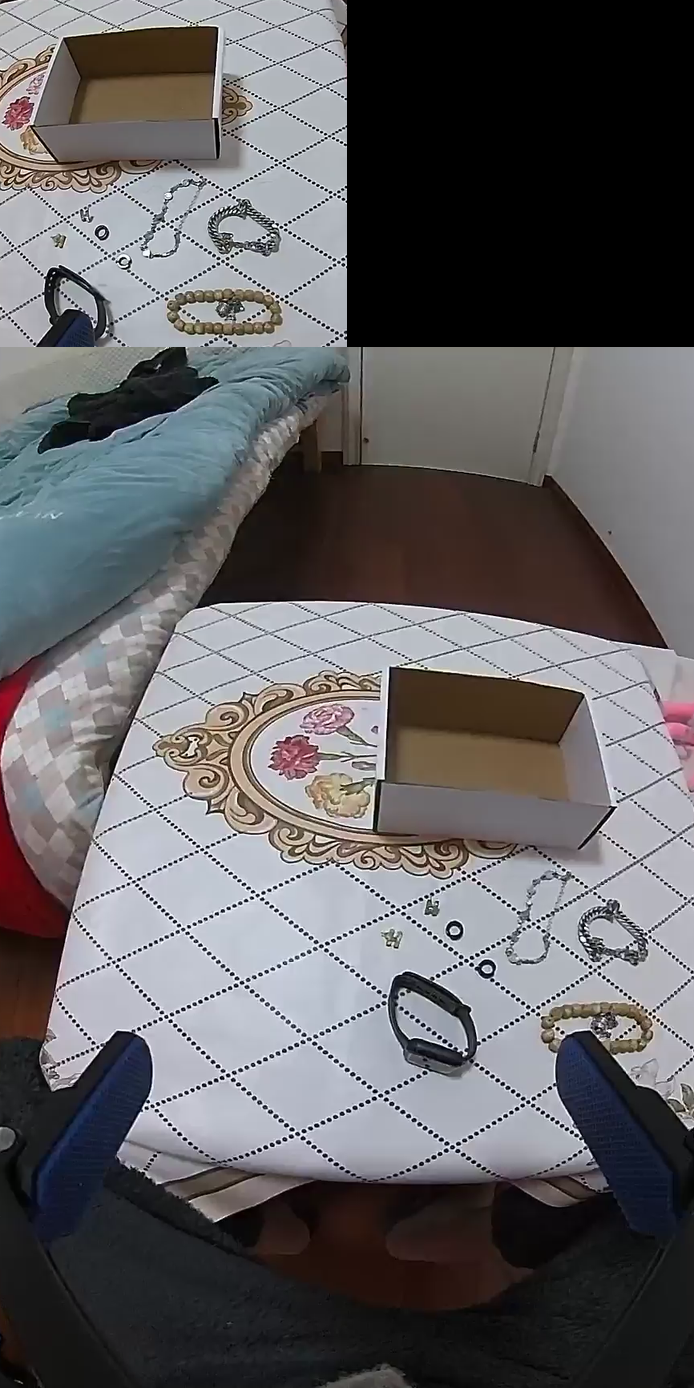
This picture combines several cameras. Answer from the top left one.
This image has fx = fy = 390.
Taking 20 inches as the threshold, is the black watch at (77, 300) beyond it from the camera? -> no
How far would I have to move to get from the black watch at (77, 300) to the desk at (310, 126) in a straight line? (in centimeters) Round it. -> 29 centimeters
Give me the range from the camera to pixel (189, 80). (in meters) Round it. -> It's about 0.43 meters away.
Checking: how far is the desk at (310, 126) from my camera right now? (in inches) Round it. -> Around 15 inches.
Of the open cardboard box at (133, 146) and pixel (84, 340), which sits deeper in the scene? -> Looks like the open cardboard box at (133, 146).
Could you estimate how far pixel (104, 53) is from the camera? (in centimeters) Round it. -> The depth is 42 centimeters.
